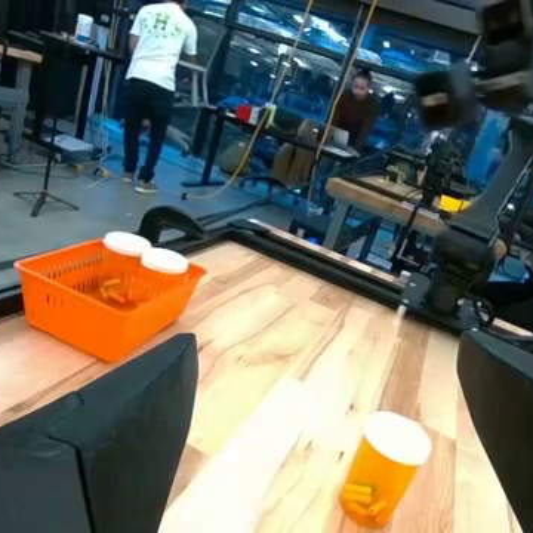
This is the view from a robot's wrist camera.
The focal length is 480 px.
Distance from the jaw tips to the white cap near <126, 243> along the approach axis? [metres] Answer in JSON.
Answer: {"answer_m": 0.358}
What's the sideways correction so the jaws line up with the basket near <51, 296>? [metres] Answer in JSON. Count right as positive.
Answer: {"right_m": -0.202}
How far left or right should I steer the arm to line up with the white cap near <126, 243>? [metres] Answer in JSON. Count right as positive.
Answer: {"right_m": -0.173}
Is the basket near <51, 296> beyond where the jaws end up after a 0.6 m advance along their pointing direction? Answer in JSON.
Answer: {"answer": false}
